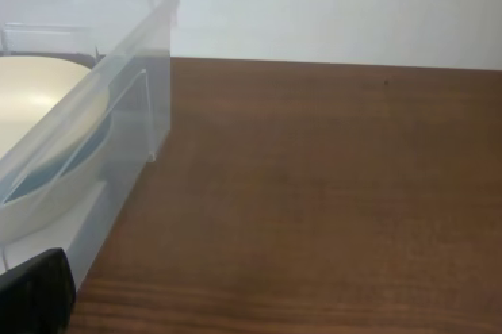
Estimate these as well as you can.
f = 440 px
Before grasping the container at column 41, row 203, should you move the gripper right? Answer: no
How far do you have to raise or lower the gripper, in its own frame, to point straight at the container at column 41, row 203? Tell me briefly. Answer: It's 6.8 cm down in the gripper's frame.
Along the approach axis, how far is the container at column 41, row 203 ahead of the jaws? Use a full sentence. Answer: The remaining forward travel before the fingers are even with the container at column 41, row 203 is 11.6 cm.
